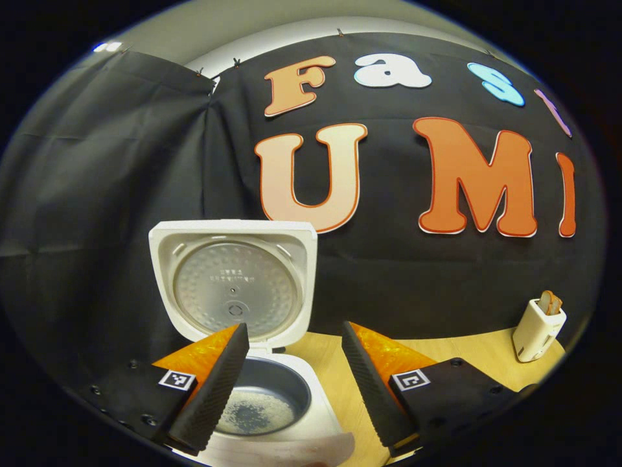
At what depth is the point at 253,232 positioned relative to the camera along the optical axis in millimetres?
256

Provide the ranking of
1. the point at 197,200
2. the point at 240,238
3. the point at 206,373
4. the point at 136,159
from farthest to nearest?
the point at 197,200 > the point at 136,159 > the point at 240,238 > the point at 206,373

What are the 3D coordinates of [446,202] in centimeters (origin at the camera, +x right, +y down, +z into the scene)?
(30.1, -7.8, 38.5)

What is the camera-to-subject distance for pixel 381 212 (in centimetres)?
45.1

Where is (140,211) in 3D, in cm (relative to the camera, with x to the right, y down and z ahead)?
(-52.9, -8.1, 48.4)

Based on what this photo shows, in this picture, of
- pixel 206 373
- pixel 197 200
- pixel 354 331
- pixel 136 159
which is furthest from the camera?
pixel 197 200

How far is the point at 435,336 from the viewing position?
46.9 centimetres

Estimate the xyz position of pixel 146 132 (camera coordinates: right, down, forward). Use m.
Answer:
(-0.575, -0.417, 0.472)

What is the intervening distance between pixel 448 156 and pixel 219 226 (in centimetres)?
48.1

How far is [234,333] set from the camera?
4.74 inches

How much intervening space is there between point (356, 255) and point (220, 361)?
0.441 metres

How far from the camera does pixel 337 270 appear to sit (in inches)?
20.41

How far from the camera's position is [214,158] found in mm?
711

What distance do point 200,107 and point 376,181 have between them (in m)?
0.875

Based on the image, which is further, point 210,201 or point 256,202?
point 210,201

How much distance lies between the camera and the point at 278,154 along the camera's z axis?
556 mm

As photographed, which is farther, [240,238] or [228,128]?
[228,128]

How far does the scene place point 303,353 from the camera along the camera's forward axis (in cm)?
49.3

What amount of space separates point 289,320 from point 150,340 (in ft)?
1.826

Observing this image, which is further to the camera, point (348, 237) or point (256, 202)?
point (256, 202)

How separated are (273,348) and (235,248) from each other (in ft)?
0.743

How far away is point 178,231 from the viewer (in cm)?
23.3

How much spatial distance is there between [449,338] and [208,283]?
69.2 centimetres
